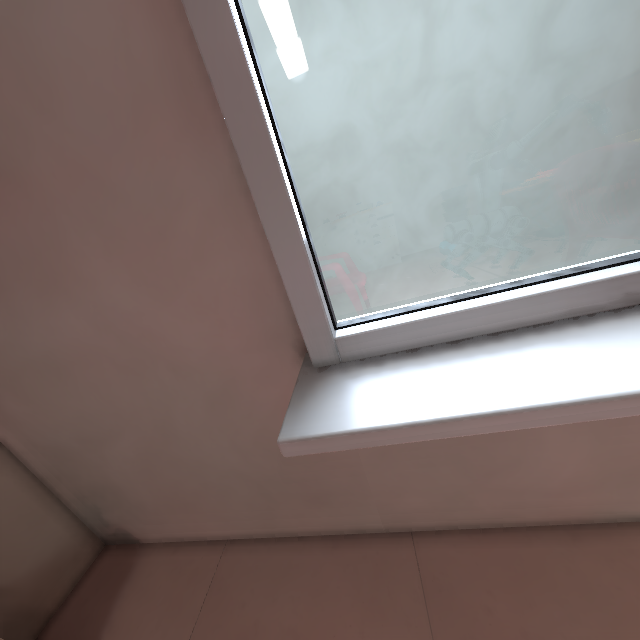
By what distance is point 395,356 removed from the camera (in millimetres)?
381

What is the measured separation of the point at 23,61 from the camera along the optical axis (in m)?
0.36

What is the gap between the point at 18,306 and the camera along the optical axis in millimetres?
532

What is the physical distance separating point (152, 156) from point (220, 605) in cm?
108.1

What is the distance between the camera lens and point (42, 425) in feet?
2.24

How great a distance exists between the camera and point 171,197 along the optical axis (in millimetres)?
408

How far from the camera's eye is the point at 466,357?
0.33 metres

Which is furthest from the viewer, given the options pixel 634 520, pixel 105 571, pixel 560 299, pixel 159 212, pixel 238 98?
pixel 105 571

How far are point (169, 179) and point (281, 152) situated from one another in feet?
0.69

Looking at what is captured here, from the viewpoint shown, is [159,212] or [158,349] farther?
[158,349]

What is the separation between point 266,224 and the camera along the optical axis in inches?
13.17

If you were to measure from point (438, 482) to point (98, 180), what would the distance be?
947 millimetres

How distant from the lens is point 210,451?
25.49 inches

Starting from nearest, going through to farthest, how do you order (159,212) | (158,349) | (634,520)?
(159,212) → (158,349) → (634,520)

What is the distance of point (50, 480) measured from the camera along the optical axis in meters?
0.79

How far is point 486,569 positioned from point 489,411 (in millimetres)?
645

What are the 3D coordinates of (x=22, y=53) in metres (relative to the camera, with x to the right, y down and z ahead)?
(-0.437, -0.391, 0.354)

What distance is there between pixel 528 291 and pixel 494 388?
17.2 centimetres

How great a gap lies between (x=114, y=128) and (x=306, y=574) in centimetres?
108.3

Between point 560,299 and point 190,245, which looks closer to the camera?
point 560,299

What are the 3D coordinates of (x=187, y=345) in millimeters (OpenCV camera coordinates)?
(-287, 55, 522)

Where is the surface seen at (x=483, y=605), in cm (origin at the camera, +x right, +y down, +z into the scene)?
(35.9, 62.8, 53.0)

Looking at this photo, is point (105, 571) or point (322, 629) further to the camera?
point (105, 571)
